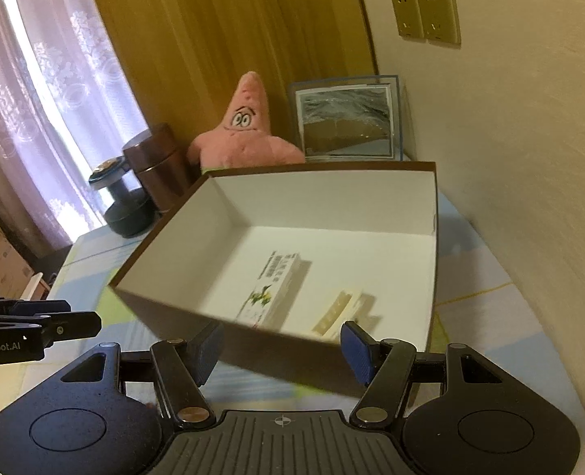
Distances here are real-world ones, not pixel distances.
Measure the straight-line distance from pixel <138, 340> to pixel <330, 81>.
about 55.2 centimeters
Give the depth of pixel <455, 357> relative to the camera.
about 7.5 centimeters
Pixel <246, 276> is how far from the camera?
about 43.1 centimeters
How far is pixel <412, 179> located from pixel <194, 163>?
about 42.8 centimeters
Please estimate how far pixel <409, 44> lies from pixel <246, 276>.
about 45.0 centimeters
Along the viewing direction, how far away is pixel <330, 81>?
about 51.9 centimeters
Measured from the camera, is pixel <194, 163> farther than pixel <412, 179>? True or false?
true
From this vantage point, how far off is pixel <409, 44>?
about 39.2 centimeters
